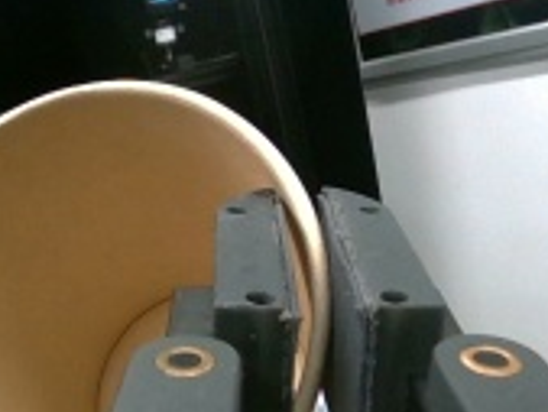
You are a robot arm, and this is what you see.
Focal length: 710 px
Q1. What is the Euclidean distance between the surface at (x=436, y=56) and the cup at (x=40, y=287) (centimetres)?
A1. Approx. 152.1 cm

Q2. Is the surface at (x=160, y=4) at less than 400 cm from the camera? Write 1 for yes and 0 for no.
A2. 1

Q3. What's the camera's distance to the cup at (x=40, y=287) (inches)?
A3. Approx. 6.9 in

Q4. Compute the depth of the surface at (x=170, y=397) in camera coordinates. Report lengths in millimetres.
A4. Approx. 64 mm

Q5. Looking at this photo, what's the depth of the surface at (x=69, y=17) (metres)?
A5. Approx. 1.344 m

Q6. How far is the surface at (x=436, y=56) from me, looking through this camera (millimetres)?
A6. Approx. 1593 mm

